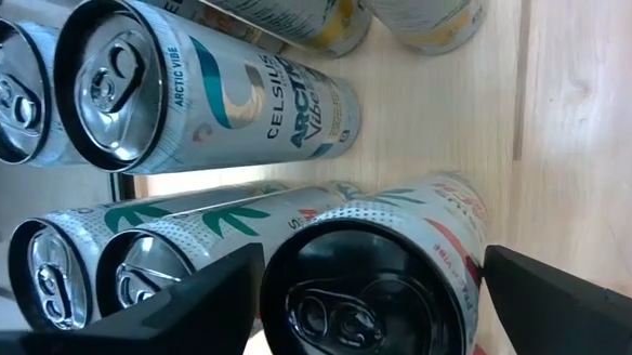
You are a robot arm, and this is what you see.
Operator: Left of the end effector or right of it, where's the tall silver can @ <30, 142>?
Robot: left
Operator: how far left-right is the black lid @ <363, 314> relative to the hand
Give it in cm.
Robot: 0.5 to the left
Operator: In the approach direction, what's the distance between the fingertips and the tall silver can @ <30, 142>? Give it in cm. Number only.
Robot: 3.7
Operator: Wrist camera view: which way, up or down, to aim the gripper at the tall silver can @ <30, 142>?
Robot: up
